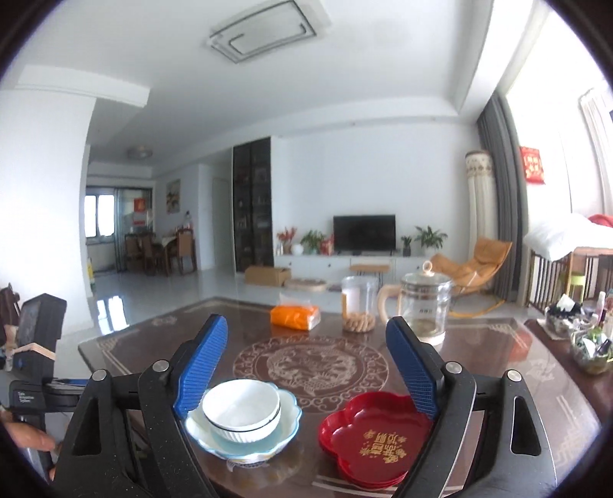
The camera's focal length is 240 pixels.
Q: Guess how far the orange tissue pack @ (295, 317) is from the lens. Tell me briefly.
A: It's 0.73 m away.
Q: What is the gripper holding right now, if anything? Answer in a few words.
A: Nothing, it's empty.
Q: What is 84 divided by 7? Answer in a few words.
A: It is 12.
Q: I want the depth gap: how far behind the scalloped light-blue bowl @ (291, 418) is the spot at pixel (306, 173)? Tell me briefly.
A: Around 3.20 m deeper.
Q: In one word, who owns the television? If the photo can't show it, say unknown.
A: Unknown
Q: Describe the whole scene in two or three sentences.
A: A black gripper with blue pads reaches over a dark, patterned table holding white and light-blue dishes, a red dish, a clear jar, a glass pitcher and an orange package. Behind it is a bright, white-walled living room with a television on a low white cabinet, plants and a tan lounge chair. A dining area can be seen farther back on the left.
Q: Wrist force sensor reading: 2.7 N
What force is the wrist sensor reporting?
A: The wrist sensor is reporting 2.7 N.
